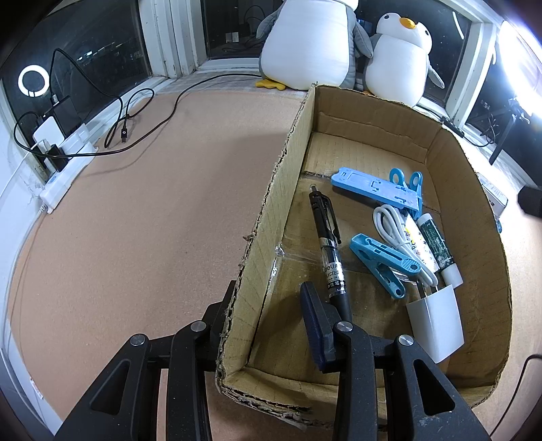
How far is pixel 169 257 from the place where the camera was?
14.6cm

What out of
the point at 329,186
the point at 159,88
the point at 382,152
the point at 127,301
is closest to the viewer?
the point at 127,301

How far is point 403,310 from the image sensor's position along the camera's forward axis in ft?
0.389

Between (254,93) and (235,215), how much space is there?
25.5cm

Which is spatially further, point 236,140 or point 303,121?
point 236,140

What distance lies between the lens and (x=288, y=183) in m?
0.137

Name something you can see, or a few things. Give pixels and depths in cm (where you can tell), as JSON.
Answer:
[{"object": "cardboard box", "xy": [285, 176]}, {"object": "black pen", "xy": [327, 244], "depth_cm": 13.5}, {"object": "white charger", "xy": [437, 322], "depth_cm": 8.9}, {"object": "blue stand", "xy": [373, 188], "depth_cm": 14.9}]

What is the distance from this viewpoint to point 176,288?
0.134m

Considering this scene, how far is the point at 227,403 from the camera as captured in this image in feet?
0.310

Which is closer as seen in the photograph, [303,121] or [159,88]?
[303,121]

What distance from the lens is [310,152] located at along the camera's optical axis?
0.647ft

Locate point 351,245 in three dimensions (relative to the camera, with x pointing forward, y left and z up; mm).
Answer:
(140, -55, -10)

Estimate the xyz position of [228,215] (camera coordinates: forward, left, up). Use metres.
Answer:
(0.166, 0.037, 0.013)

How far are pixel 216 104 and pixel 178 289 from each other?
0.913 feet

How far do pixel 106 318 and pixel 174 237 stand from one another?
3.68 inches

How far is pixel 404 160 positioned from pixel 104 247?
334mm

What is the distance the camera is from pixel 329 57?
0.793 feet

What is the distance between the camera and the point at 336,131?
0.214 meters
